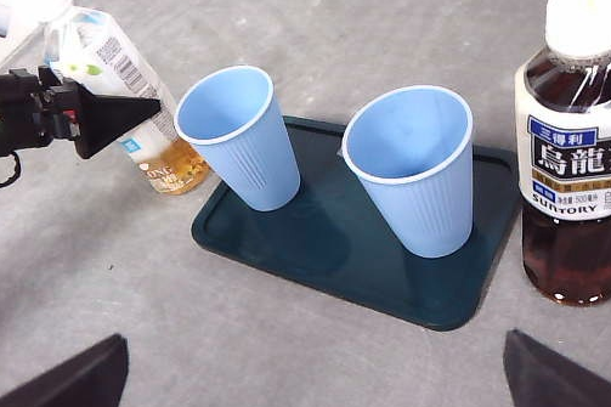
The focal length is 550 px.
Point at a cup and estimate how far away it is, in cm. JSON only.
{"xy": [407, 150], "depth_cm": 40.2}
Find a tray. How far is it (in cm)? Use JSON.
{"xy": [328, 241], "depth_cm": 44.9}
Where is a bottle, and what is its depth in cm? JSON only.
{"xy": [588, 91], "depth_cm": 23.2}
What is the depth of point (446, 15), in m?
0.568
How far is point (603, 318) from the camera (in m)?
0.350
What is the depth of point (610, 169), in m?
0.253
